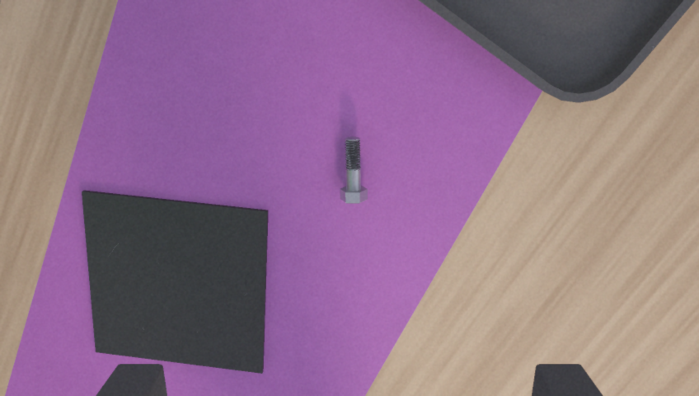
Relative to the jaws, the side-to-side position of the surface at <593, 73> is 12 cm to the right.
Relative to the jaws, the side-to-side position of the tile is 10 cm to the left.
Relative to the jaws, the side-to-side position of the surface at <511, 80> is 8 cm to the right.
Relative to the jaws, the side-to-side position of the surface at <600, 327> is 14 cm to the right.
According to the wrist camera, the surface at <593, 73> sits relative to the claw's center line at 3 cm up.
